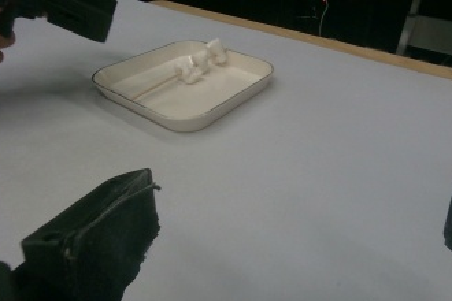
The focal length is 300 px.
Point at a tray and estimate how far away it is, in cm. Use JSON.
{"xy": [192, 123], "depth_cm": 25.5}
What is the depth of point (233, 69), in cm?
36.4
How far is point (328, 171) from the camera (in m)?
0.233
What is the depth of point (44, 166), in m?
0.227
